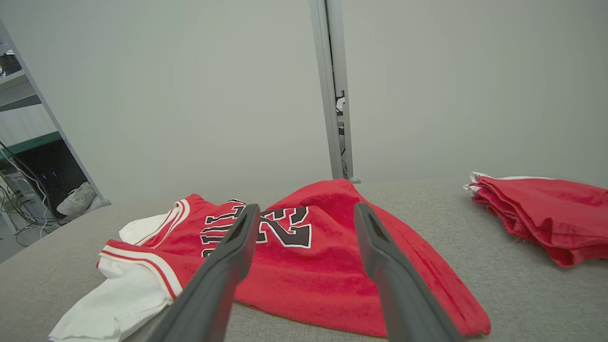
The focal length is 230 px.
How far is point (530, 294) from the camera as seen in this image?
0.631ft

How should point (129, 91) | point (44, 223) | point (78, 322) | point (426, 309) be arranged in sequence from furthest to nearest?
point (44, 223) > point (129, 91) > point (78, 322) > point (426, 309)

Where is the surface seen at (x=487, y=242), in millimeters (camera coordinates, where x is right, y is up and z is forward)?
(199, -58, 250)

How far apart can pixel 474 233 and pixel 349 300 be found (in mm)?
175

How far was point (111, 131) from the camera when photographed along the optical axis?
2.657 feet

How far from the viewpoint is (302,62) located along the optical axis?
61.1 centimetres

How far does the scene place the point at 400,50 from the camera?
0.57 metres

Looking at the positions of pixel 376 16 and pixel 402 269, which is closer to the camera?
pixel 402 269

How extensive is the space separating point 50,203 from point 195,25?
1.58 metres

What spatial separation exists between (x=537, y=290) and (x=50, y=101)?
1.33 m

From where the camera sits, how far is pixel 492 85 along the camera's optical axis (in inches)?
22.08

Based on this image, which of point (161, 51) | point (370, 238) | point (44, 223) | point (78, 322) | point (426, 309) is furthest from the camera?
point (44, 223)

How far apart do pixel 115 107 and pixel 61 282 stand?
675 mm

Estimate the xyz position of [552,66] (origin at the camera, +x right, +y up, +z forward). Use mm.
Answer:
(584, 292, 516)

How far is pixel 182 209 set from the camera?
1.314 feet

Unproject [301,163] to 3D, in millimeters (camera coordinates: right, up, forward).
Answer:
(-10, 86, 748)

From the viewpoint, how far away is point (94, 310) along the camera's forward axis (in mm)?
246

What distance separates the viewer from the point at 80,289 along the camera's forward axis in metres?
0.29

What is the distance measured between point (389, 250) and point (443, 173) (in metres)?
0.72

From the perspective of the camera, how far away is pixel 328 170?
74.6cm

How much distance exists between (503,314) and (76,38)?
113.6 centimetres

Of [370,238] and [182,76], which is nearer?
[370,238]

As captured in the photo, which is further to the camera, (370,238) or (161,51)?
(161,51)
